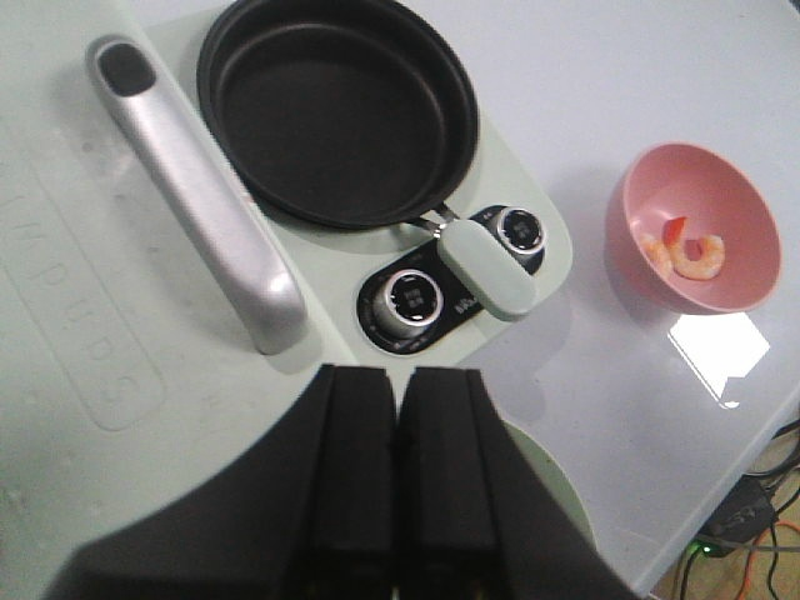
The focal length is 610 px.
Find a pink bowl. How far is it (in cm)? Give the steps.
Position in the image: (676, 180)
Edges: (619, 184), (774, 287)
Span in the image = √((774 - 619)² + (287 - 184)²) = 186 px
True span ≈ 14.3 cm
Distance from the camera = focal length · true span / span in the image = 610 · 14.3 / 186 = 46.9 cm
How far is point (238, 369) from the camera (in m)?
0.245
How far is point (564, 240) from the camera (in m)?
0.399
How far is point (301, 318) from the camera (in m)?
0.238
